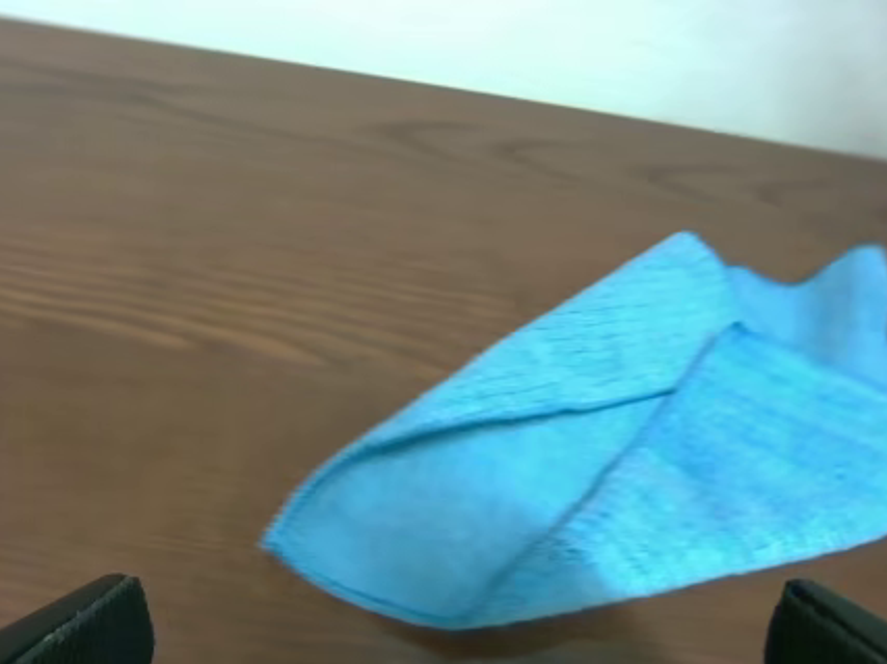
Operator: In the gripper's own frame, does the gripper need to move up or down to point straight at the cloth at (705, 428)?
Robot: Down
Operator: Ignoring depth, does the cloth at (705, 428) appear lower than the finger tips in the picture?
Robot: No
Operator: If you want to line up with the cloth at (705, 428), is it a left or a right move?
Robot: Right
